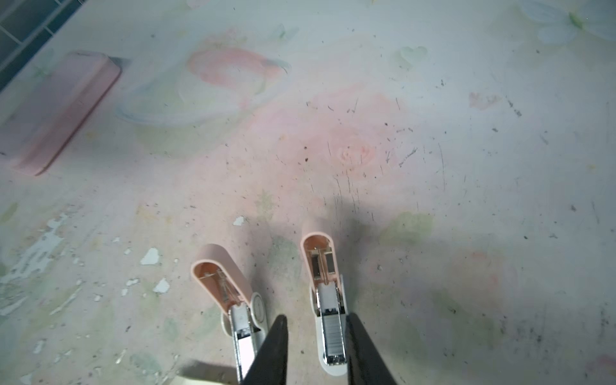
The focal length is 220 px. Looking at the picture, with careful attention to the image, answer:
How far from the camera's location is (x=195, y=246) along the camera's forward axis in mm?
227

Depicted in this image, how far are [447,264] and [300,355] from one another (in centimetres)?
14.3

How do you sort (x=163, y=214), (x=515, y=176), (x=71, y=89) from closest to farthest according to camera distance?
(x=515, y=176) → (x=163, y=214) → (x=71, y=89)

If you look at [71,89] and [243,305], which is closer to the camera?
[243,305]

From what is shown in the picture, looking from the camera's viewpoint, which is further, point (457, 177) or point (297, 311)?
point (457, 177)

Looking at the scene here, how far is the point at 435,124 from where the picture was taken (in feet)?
0.78

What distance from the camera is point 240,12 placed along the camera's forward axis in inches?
15.04

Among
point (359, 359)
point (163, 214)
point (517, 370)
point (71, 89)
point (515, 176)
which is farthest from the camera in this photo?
point (71, 89)

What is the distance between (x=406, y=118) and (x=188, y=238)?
0.27 m

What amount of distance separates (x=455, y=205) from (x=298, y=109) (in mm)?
202

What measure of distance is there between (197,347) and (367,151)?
24.1 cm

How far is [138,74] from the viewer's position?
0.36m

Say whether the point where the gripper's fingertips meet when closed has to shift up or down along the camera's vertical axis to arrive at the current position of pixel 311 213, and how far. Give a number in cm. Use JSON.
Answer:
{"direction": "up", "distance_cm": 3.8}

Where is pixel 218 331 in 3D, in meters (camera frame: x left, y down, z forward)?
(0.085, 0.108, 0.193)

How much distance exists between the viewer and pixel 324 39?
321 millimetres

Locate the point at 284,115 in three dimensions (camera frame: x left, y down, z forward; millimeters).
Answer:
(37, -103, 276)

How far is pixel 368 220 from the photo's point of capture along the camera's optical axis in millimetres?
209

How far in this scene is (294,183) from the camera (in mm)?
237

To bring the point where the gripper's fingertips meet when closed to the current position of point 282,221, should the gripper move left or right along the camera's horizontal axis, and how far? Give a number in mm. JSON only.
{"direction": "left", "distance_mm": 30}

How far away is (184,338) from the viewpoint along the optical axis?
0.20 metres

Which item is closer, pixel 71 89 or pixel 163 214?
pixel 163 214

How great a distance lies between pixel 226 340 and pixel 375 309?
5.19 inches

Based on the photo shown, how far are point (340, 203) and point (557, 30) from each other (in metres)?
0.34

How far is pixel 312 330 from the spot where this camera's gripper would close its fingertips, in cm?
10.1

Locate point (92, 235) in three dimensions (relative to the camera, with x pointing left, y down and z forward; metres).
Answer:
(0.257, 0.037, 0.252)

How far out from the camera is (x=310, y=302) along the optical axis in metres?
0.19

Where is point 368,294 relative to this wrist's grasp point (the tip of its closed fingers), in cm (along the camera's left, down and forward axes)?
(-4.8, 2.4, 9.2)
